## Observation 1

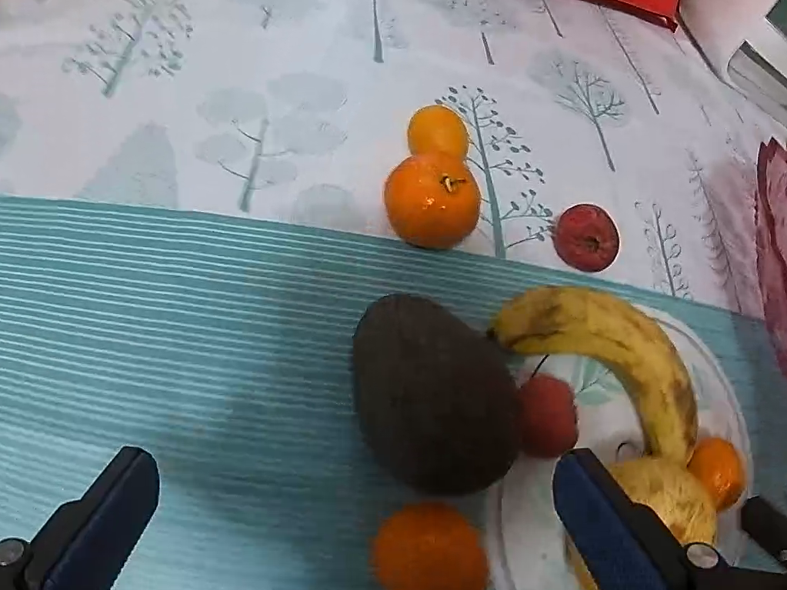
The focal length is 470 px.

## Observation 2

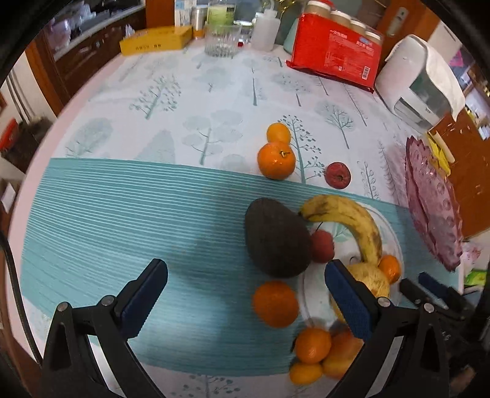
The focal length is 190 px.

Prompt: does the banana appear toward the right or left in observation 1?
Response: right

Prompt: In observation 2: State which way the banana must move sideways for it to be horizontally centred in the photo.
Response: left

